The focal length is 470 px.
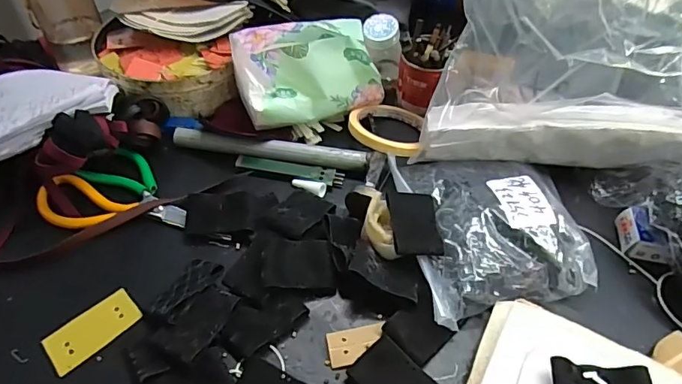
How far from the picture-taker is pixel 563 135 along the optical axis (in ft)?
1.432

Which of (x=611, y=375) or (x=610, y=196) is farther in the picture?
(x=610, y=196)

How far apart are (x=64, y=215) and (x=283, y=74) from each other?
0.245 m

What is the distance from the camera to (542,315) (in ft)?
1.162

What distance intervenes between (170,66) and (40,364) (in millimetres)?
318

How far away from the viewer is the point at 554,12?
0.456m

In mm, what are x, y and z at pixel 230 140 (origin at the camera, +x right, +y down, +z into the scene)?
(-114, -53, 488)

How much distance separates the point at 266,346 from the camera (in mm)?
359

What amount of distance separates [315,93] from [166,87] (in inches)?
6.30

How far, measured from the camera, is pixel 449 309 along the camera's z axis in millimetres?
367

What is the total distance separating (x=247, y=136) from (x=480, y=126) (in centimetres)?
23.1

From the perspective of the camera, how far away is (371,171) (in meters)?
0.452

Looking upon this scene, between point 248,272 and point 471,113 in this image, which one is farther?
point 471,113

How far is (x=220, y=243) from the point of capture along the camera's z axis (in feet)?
1.389

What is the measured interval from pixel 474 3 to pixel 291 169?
23.1 centimetres

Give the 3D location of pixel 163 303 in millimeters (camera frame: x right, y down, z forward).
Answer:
(-137, 86, 367)

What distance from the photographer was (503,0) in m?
0.397

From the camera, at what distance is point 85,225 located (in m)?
0.435

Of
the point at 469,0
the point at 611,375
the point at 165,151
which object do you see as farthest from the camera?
the point at 165,151

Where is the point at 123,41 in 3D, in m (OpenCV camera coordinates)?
(-0.260, -0.179, 0.560)

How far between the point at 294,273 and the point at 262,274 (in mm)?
25

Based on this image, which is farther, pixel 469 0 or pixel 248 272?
pixel 469 0

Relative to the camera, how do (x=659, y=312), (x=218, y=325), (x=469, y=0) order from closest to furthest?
(x=218, y=325), (x=659, y=312), (x=469, y=0)
